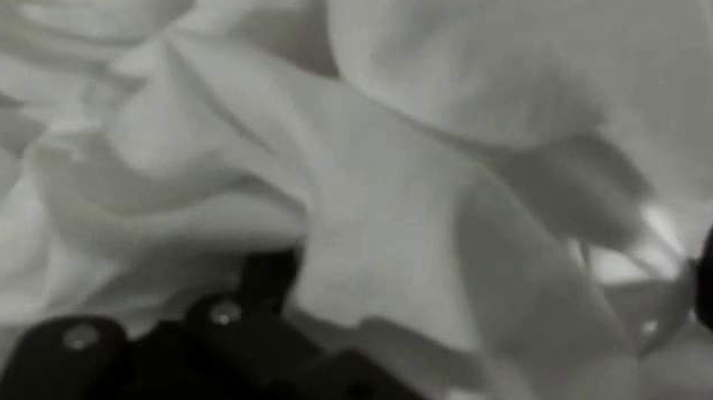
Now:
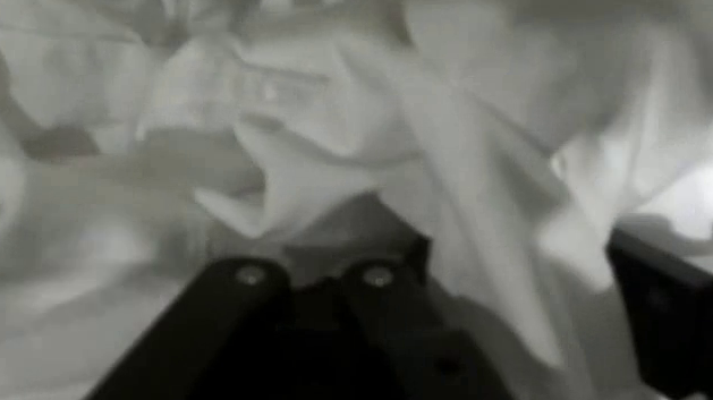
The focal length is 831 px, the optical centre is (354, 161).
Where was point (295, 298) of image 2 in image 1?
on the gripper
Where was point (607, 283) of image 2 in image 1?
moved
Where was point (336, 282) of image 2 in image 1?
on the gripper
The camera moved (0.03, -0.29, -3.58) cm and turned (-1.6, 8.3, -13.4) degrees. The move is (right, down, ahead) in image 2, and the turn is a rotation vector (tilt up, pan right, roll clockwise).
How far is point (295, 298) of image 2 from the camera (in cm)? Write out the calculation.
Match in image 1: it moves with the camera, so can't triangulate
Depth by eye ≈ 11.9 cm
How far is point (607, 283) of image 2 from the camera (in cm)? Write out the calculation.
Match in image 1: it moved, so can't triangulate
Depth by eye ≈ 12.6 cm
